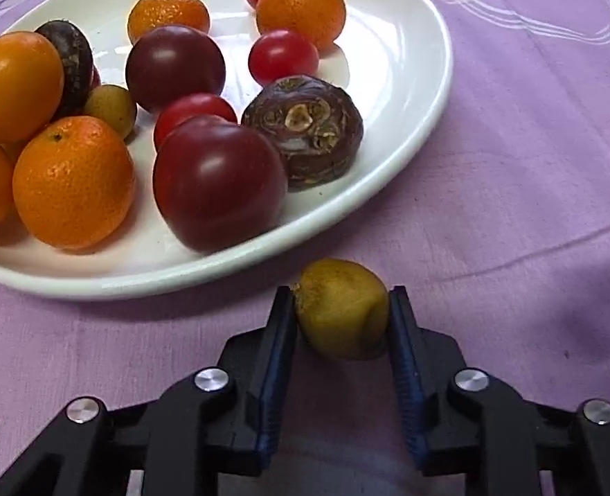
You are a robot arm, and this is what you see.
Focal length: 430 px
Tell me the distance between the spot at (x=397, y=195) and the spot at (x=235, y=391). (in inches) 4.0 in
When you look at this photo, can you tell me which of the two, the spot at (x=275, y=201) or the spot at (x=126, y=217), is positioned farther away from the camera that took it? the spot at (x=126, y=217)
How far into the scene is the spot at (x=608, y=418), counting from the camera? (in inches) 2.4 in
